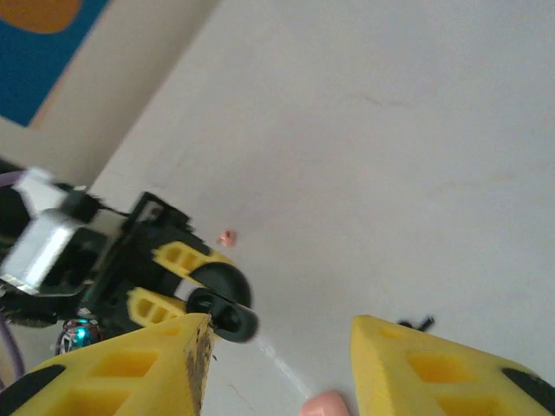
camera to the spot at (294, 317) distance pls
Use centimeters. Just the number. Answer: 35.2
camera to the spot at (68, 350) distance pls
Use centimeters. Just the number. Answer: 53.8
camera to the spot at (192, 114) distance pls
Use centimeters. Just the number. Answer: 57.1
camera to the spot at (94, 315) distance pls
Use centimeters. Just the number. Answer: 22.9
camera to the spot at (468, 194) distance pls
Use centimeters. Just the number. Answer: 30.1
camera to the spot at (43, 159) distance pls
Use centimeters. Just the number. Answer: 66.0
